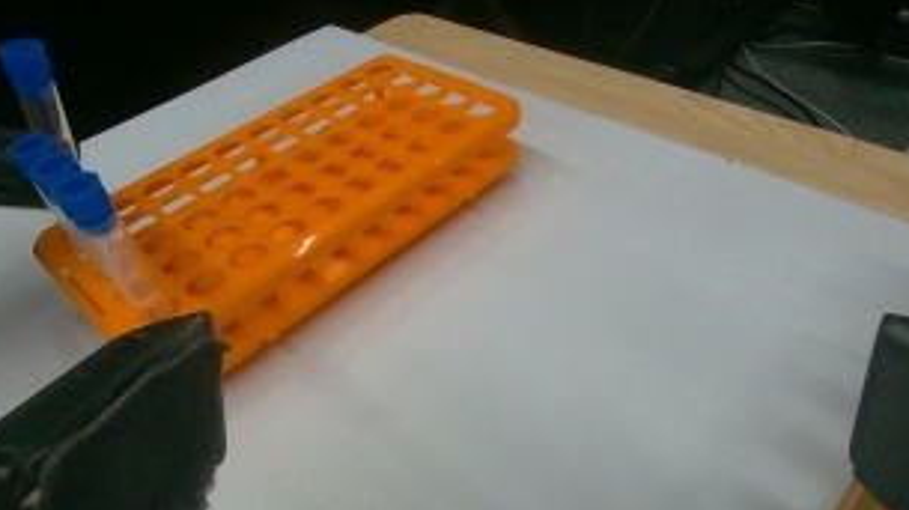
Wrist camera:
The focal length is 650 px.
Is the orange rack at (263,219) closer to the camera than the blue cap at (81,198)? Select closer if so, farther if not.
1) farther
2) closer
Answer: 1)
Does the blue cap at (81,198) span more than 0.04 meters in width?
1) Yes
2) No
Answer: 2)
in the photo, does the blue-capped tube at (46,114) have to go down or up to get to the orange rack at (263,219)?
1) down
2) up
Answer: 1)
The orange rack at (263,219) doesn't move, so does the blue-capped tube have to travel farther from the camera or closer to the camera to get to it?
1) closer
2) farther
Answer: 2)
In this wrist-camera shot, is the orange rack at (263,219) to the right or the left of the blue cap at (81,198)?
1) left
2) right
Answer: 2)
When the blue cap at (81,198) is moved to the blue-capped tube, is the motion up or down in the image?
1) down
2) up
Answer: 2)
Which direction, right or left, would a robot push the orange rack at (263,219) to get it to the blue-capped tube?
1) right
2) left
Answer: 2)
